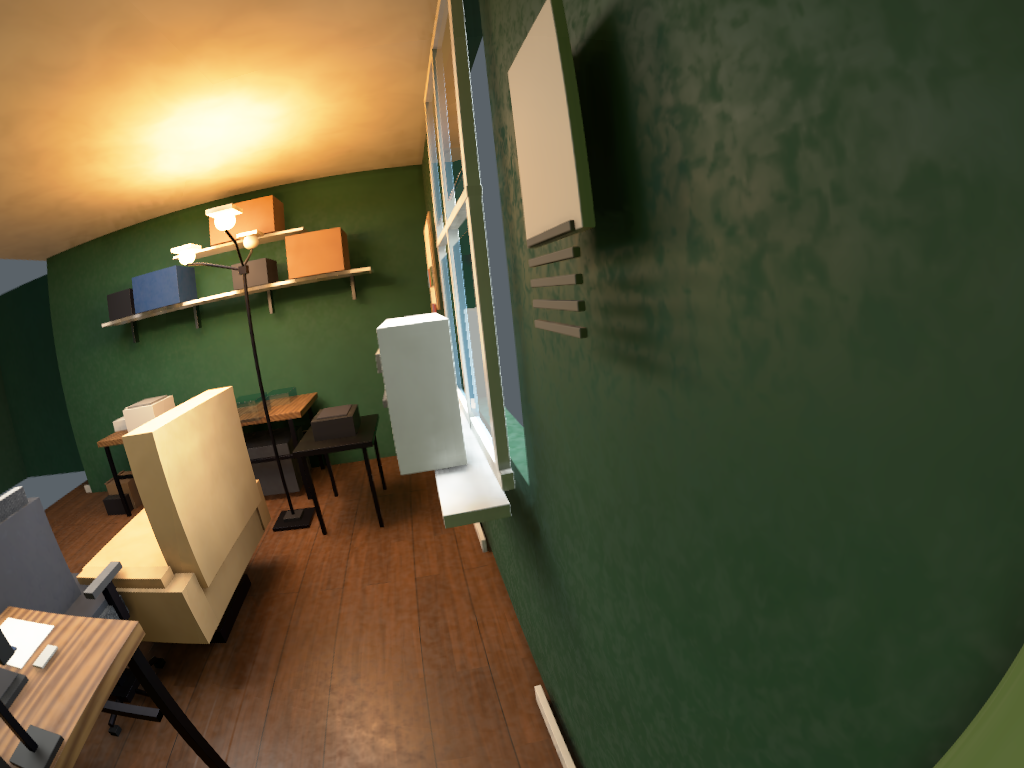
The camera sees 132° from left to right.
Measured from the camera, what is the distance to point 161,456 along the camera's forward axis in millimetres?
1312

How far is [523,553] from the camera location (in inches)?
57.78

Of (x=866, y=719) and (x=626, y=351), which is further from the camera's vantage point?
(x=626, y=351)

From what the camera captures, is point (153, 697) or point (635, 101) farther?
point (153, 697)

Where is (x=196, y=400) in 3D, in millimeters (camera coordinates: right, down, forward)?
(-1567, 82, 1816)

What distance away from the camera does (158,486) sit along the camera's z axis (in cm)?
131.1

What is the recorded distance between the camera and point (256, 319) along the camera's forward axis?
3689mm

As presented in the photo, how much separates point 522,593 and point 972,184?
1792 millimetres

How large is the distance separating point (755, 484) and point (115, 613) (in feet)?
7.098

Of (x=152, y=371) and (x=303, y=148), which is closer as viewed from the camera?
(x=303, y=148)

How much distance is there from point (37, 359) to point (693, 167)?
769.0 centimetres

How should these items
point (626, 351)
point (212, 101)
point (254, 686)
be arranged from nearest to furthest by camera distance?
point (626, 351) < point (254, 686) < point (212, 101)

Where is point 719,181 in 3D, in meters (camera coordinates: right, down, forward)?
(0.171, -0.167, 0.311)

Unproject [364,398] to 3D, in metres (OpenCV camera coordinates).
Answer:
(-1.411, 0.139, 4.080)

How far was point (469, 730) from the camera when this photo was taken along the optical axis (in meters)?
1.275

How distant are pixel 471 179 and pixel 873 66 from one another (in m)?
0.971

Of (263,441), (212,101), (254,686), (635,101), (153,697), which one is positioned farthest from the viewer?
(263,441)

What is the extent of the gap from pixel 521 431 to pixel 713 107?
4.793 ft

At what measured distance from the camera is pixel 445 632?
183.5 cm

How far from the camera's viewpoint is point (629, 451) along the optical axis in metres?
0.567

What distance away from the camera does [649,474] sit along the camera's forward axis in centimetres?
51.9

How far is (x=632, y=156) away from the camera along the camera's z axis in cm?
43.2

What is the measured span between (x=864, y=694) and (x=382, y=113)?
3.227 m
